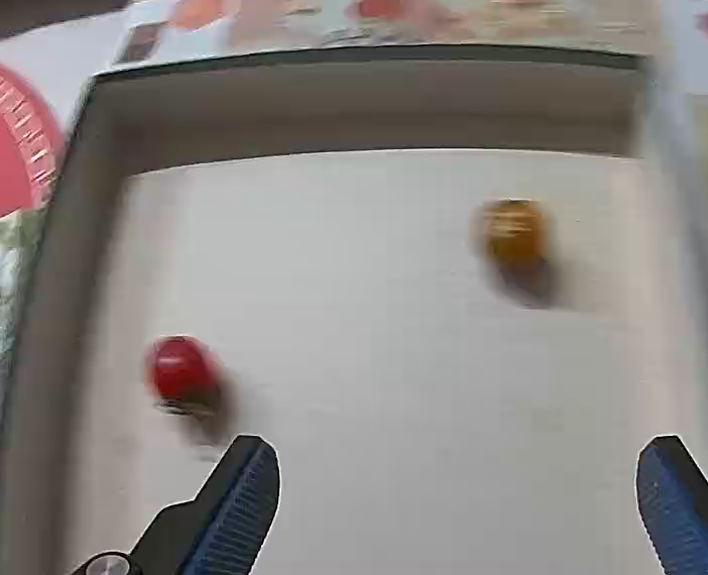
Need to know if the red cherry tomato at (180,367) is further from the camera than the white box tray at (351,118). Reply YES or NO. NO
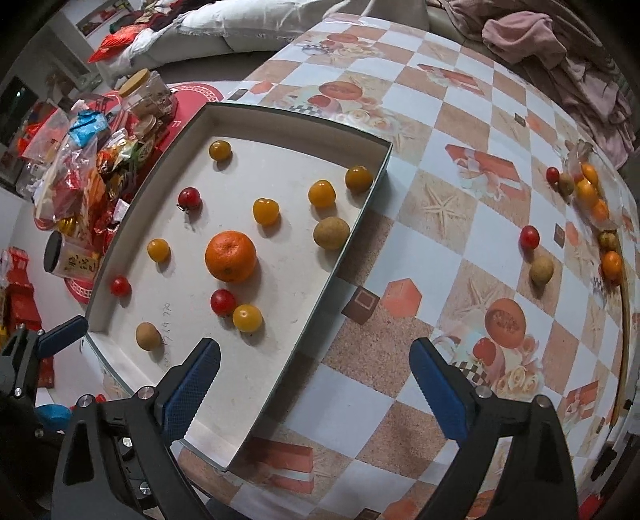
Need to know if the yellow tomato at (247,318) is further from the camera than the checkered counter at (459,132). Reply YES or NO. NO
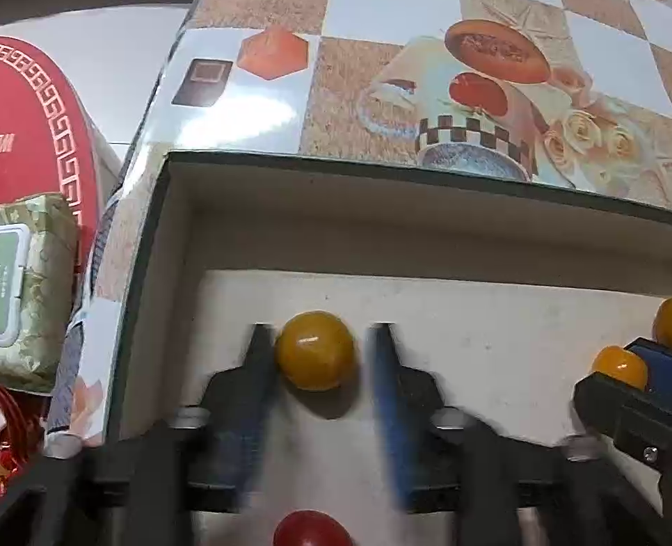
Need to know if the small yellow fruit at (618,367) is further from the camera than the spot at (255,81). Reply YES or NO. NO
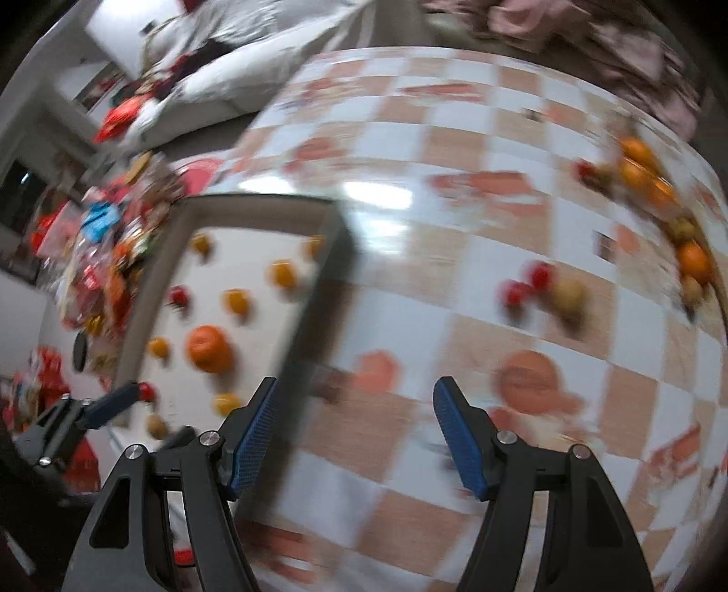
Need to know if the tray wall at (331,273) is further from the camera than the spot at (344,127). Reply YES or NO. NO
